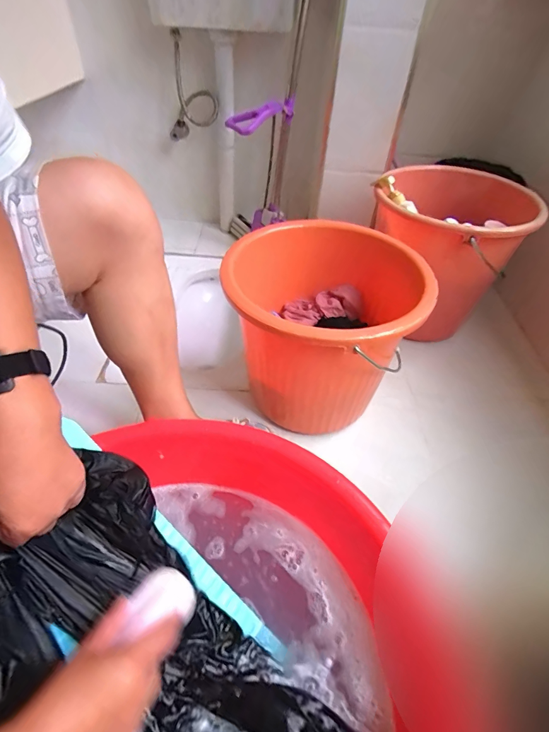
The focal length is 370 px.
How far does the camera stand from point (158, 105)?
39.58 inches

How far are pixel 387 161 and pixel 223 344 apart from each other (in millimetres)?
740

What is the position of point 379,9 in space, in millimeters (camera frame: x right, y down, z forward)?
(234, -794, 817)

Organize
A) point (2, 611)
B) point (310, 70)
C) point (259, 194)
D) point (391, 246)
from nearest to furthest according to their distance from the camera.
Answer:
point (2, 611), point (391, 246), point (310, 70), point (259, 194)

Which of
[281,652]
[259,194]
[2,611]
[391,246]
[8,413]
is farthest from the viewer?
[259,194]

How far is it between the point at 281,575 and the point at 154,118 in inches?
46.05

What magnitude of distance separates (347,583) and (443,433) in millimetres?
422

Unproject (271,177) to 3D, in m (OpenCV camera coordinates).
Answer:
(-0.010, -0.531, 1.033)

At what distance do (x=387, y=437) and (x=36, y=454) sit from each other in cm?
65.6

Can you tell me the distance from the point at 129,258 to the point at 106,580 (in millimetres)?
370

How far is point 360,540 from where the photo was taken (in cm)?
46.7

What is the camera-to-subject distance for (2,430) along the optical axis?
1.022 feet

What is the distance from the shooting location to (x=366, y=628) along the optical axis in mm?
460

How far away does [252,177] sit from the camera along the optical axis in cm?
128.7

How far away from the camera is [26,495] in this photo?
32.6 cm

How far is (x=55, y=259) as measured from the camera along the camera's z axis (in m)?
0.395

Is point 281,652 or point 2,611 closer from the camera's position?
point 2,611

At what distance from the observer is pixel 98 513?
1.398ft

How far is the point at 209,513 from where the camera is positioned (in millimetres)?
555

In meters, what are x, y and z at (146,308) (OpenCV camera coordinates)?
(-0.167, -0.075, 0.480)

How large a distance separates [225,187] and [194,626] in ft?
3.803

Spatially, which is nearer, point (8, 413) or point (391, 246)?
point (8, 413)

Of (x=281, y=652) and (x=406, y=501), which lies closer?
(x=281, y=652)
